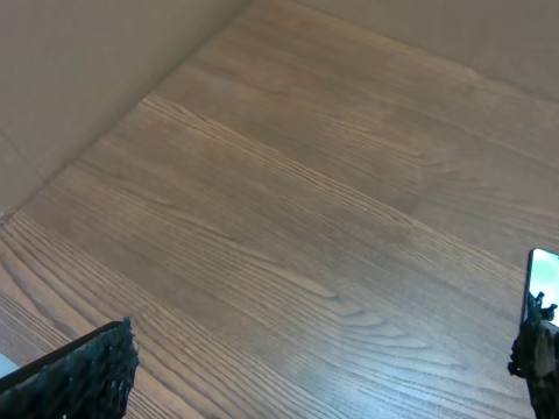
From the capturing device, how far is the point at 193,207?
1.871 ft

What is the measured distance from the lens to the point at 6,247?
552 mm

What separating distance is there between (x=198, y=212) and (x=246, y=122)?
18.4 cm

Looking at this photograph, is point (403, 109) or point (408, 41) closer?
point (403, 109)

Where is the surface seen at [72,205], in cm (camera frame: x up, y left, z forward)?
(0.6, 29.9, 58.1)

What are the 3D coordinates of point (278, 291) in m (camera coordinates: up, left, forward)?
(-0.108, 0.000, 0.501)

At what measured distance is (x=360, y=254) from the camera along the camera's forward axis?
1.713 feet

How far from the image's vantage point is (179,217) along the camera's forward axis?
56.5 cm

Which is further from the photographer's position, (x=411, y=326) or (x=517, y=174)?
(x=517, y=174)

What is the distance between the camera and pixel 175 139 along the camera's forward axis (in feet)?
2.09

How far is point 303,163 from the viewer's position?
604 millimetres

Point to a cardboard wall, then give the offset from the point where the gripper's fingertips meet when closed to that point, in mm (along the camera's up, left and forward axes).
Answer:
[48, 80], offset (208, 318, 445)

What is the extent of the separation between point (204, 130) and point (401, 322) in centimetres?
42.9

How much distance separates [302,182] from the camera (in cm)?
58.6

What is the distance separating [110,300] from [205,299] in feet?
0.40

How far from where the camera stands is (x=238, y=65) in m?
0.72

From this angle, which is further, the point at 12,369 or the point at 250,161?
the point at 250,161

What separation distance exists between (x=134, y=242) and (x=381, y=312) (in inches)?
13.76
